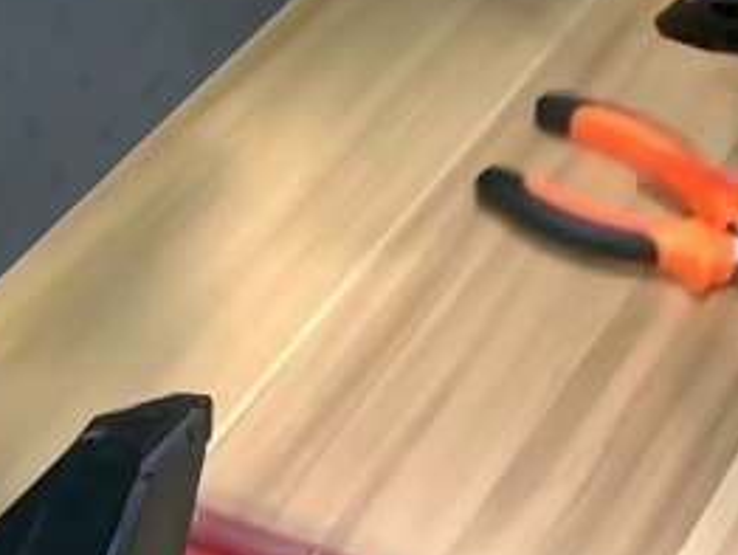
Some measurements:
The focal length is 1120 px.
Estimate how far from the lens the surface at [733, 502] is. I need it in cm. Reply in plain English.
Answer:
Its depth is about 31.3 cm.
In this picture, how far from the camera is the surface at [232, 488], in cm? Reply in plain English.
Answer:
Maybe 34.2 cm.
Range to the surface at [573, 280], in cm? Reply in plain English.
Answer:
It's about 36.7 cm away.
